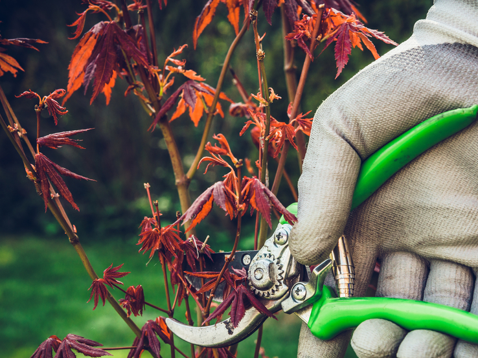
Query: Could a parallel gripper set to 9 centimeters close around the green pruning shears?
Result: Yes
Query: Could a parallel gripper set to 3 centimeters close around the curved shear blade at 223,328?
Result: Yes
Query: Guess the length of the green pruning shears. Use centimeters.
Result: 18.5 centimeters
